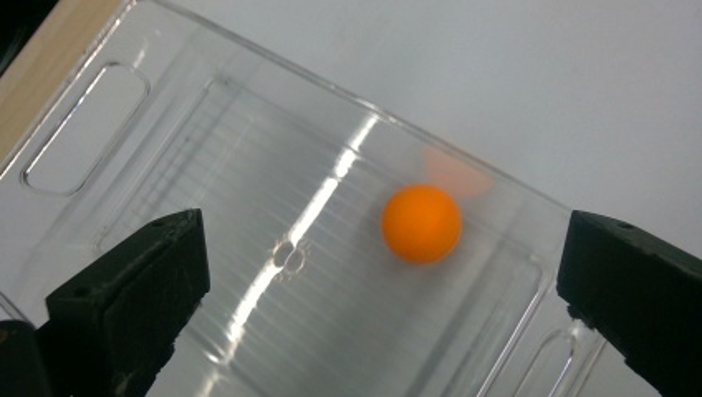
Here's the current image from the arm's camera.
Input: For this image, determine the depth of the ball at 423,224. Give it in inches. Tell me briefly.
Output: 6.7 in.
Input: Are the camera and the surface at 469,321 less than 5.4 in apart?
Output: no
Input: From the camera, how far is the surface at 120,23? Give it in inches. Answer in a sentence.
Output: I'd estimate 11.8 in.
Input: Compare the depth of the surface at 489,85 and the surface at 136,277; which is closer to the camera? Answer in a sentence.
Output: The nearer one is the surface at 136,277.
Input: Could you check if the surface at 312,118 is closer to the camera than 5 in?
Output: no
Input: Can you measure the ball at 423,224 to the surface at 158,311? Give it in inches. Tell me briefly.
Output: Straight line: 4.9 in.
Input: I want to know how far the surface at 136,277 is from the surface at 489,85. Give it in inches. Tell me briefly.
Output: About 8.6 in.
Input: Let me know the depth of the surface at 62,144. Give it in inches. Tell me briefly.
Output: Depth: 11.2 in.
